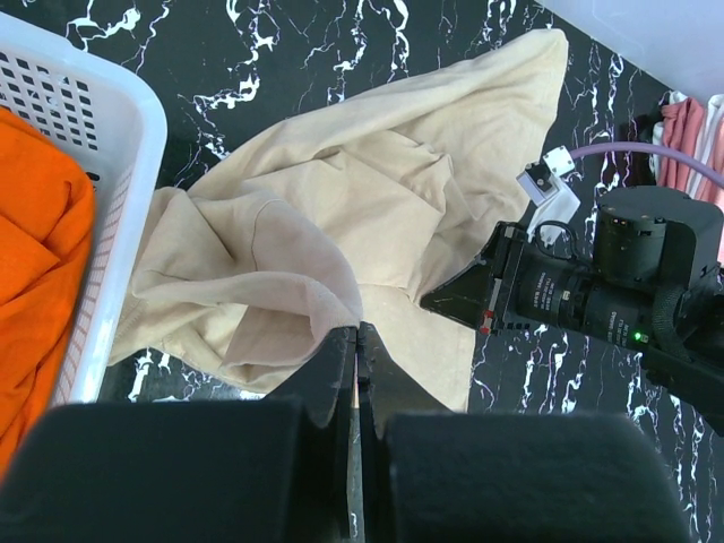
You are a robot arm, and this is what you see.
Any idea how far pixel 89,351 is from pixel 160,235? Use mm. 92 millimeters
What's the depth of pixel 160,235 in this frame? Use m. 0.306 meters
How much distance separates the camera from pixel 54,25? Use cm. 34.2 centimeters
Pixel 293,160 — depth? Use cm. 37.8 centimeters
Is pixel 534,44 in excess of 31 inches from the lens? no
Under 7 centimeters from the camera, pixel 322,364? no
